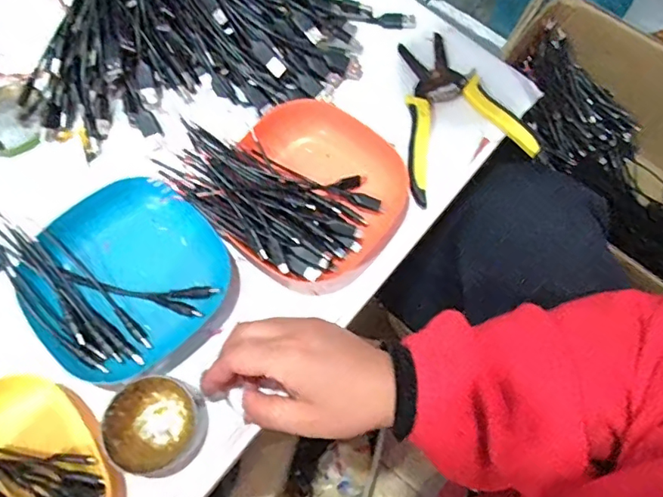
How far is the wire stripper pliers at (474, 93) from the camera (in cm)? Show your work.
Edges: (398, 45), (537, 155)
Real span across the view ≈ 15.7 cm
Span in the image = √((537 − 398)² + (155 − 45)²) = 177 px
Focal length ≈ 530 px
Distance = focal length × real span / span in the image = 530 × 15.7 / 177 = 47.0 cm
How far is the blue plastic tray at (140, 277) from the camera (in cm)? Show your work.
Edges: (195, 208), (49, 353)
Real span across the view ≈ 15.8 cm
Span in the image = √((195 − 49)² + (353 − 208)²) = 206 px
Distance = focal length × real span / span in the image = 530 × 15.8 / 206 = 40.7 cm
